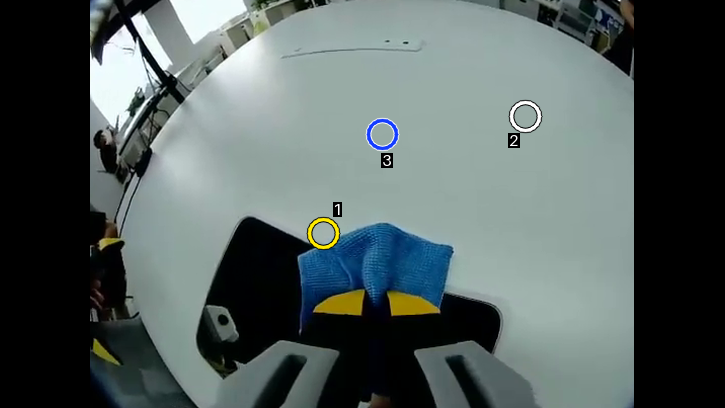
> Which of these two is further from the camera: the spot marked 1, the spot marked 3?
spot marked 3
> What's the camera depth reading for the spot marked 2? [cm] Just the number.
17.5
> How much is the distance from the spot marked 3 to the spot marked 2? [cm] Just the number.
17.1
